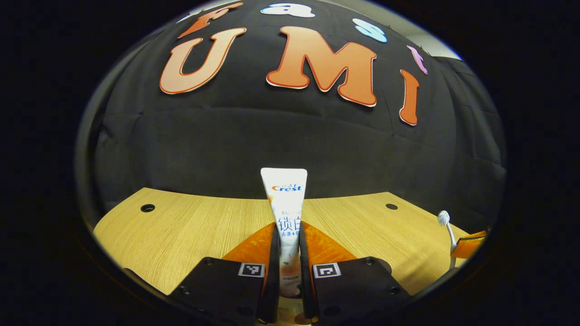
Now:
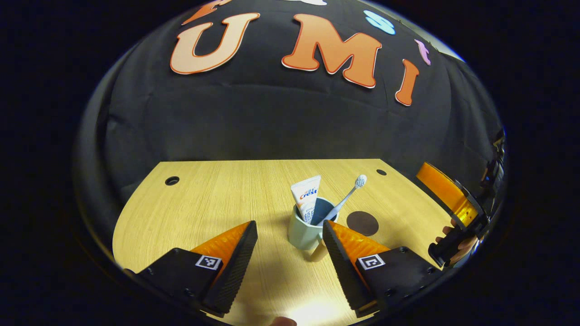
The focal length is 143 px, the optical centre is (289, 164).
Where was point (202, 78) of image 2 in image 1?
[186, 99]
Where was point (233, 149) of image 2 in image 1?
[214, 183]
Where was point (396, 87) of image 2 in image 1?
[399, 103]
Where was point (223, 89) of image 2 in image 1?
[204, 113]
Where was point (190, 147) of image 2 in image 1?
[171, 175]
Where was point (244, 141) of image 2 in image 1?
[226, 174]
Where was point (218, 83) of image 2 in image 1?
[200, 106]
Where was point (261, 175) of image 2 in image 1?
[242, 216]
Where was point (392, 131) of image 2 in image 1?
[400, 157]
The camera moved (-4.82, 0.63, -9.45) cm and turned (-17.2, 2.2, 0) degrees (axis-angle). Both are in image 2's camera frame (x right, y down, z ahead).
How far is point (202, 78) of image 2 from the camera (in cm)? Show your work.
In image 1: (186, 99)
Lens distortion: too large to triangulate
Depth ≈ 31.2 cm
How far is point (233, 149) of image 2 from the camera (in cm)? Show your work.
In image 1: (214, 183)
Lens distortion: too large to triangulate
Depth ≈ 50.5 cm
